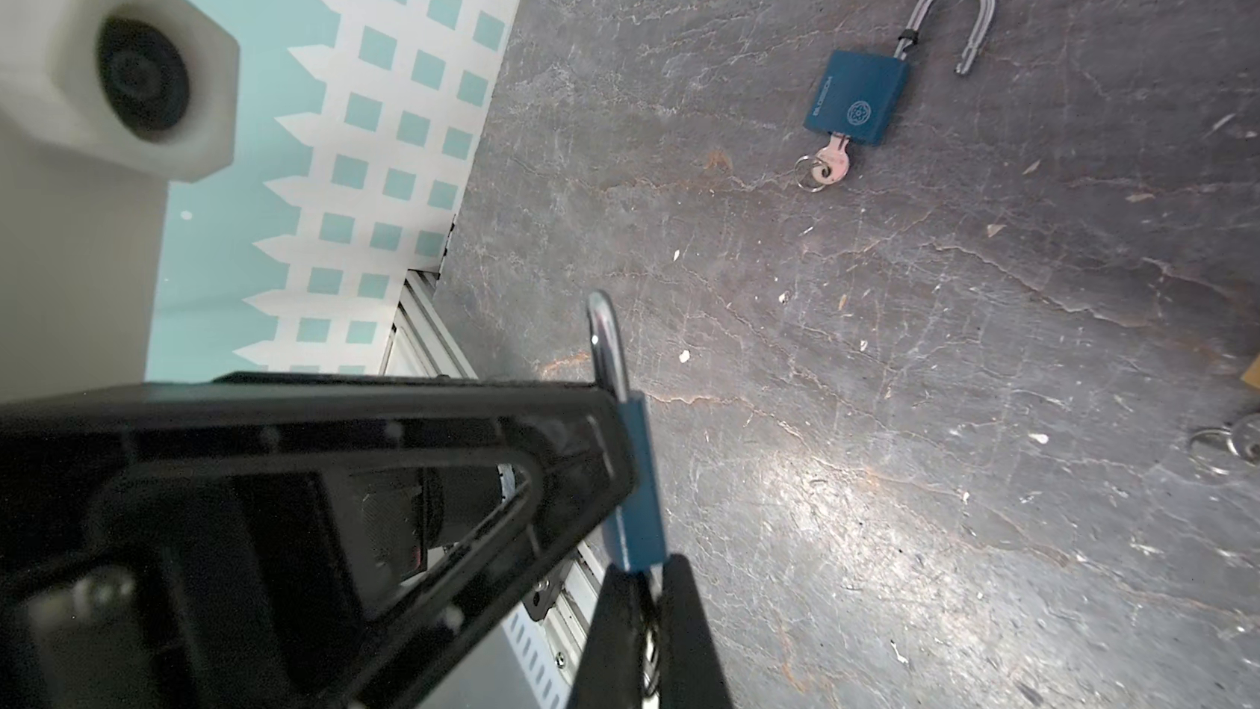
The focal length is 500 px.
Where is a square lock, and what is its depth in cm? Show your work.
Pixel: (859, 91)
Opposite edges: (821, 80), (893, 109)
Apparent size = sqrt((893 - 821)**2 + (109 - 80)**2) = 78 px
Actual size ~ 3.7 cm
Depth = focal length * actual size / apparent size = 500 * 3.7 / 78 = 23.7 cm
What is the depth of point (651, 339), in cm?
32.7
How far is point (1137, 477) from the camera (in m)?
0.168
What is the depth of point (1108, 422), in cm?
17.4
